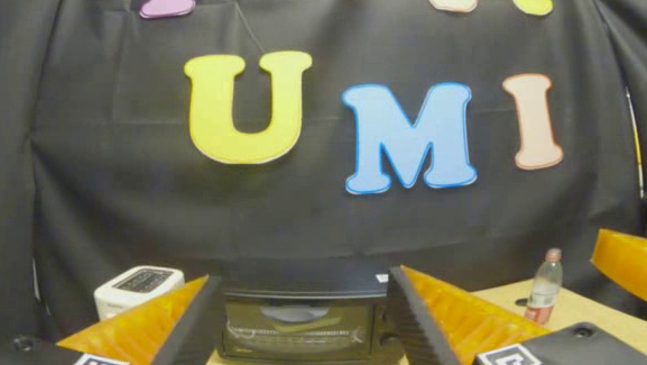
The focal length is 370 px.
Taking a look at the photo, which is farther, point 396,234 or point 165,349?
point 396,234

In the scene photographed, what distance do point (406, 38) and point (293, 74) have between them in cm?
36.0

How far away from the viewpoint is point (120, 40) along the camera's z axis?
90.9 centimetres

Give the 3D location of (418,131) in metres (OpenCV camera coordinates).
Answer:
(0.258, -0.146, 0.934)

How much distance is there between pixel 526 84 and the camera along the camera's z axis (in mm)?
946

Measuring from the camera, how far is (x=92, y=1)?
90.2cm

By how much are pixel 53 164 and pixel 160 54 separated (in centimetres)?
50.8

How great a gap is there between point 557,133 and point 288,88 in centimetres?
83.8

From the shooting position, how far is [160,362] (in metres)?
0.084

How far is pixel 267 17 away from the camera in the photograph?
3.078 ft

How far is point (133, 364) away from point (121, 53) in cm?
111.7

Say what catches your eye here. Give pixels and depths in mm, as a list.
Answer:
- white toaster (138,286): 638 mm
- small plastic bottle (544,286): 556 mm
- black electric oven (304,320): 601 mm

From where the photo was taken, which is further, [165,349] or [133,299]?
[133,299]

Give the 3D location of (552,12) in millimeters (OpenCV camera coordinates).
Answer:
(856, -631, 969)

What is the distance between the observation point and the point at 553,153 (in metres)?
0.932

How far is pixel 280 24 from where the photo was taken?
938 mm

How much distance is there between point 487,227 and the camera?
0.925 metres

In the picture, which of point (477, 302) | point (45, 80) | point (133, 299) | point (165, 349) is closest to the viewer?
point (165, 349)
